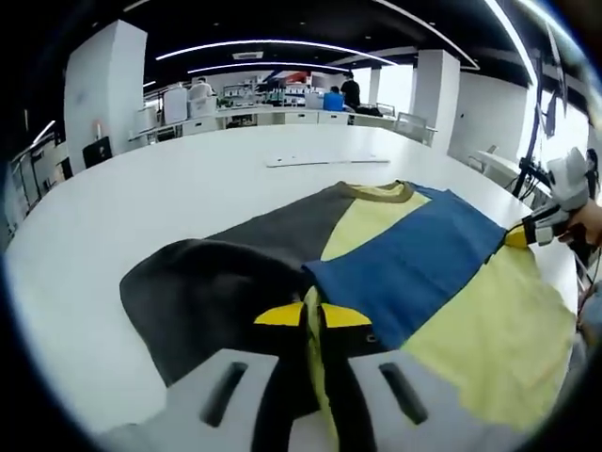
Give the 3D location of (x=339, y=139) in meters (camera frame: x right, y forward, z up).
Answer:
(0.097, 0.619, 0.274)

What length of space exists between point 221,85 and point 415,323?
7199 mm

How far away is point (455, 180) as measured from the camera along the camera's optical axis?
411mm

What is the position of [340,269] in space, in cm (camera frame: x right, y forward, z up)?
(2.5, 15.8, -3.8)

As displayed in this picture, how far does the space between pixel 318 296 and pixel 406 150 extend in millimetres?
651

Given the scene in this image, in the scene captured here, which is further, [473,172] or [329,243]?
[473,172]

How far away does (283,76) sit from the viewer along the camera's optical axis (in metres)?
5.096

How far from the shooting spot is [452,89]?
9.085 ft

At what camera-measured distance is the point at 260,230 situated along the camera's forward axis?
0.210m

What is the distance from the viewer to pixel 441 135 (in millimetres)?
3383

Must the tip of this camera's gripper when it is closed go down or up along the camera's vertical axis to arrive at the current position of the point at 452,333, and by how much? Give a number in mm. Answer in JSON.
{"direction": "down", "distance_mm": 36}

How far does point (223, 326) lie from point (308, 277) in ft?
0.234

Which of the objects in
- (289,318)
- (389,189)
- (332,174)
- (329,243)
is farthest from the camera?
(332,174)

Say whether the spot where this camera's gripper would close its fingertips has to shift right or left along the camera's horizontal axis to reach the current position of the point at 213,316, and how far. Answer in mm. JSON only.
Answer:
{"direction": "left", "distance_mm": 62}

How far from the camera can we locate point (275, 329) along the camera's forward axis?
82mm

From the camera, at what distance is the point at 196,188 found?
295 mm

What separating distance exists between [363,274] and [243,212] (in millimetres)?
164

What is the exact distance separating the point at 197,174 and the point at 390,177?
1.274 ft

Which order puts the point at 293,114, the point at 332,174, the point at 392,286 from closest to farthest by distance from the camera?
the point at 392,286, the point at 332,174, the point at 293,114

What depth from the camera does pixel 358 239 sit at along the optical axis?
19.9 centimetres

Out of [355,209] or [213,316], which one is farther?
[355,209]

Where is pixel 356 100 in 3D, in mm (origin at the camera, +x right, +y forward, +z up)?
(1085, 3956, 2863)

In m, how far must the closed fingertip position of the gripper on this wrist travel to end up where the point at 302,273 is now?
0.023

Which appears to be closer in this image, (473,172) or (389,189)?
(389,189)

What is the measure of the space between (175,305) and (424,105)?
492.6 cm

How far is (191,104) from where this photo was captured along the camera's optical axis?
5.258 ft

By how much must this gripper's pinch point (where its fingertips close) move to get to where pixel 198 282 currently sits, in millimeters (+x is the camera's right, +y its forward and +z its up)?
(-82, 4, 6)
